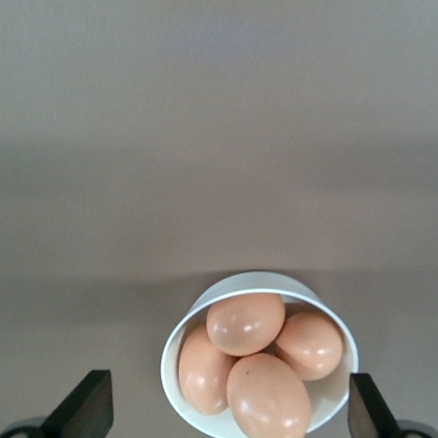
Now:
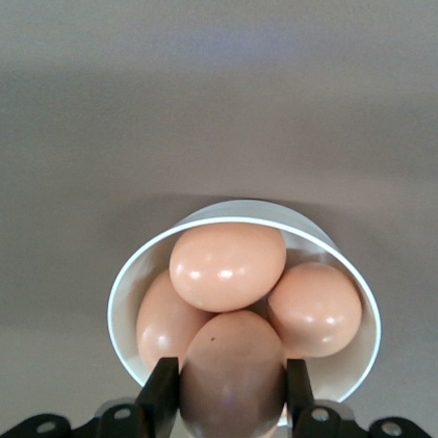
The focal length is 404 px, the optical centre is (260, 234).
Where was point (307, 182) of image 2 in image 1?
[293, 256]
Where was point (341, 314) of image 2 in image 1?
[328, 347]
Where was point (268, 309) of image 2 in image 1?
[277, 349]
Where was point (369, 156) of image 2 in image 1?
[334, 234]
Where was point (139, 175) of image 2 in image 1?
[172, 263]
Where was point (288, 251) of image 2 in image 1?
[286, 307]
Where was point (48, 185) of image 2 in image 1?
[102, 277]
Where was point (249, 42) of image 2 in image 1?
[246, 170]
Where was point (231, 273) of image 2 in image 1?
[251, 327]
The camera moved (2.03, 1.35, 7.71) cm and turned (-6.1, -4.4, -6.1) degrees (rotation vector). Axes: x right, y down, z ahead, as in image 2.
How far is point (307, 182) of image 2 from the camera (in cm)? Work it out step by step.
Match in image 1: (293, 256)
Lens distortion: small
Without the rotation = (293, 256) rotated by (6.1, 4.4, 6.1) degrees = (324, 218)
Disparity in y = 218 − 182 = 36 px
Pixels from centre = 218 − 234 = -16 px
Depth = (focal length × move down − pixels from centre × move ahead) / disparity = (404 × 1.35 − (-16) × 7.71) / 36 = (545.4 − (-123.36)) / 36 = 668.76 / 36 = 18.6 cm
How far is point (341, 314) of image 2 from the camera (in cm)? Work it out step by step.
Match in image 1: (328, 347)
Lens distortion: small
Without the rotation = (328, 347) rotated by (6.1, 4.4, 6.1) degrees = (348, 311)
Disparity in x = 348 − 341 = 7 px, too small to triangulate
Estimated depth ≈ 17.4 cm
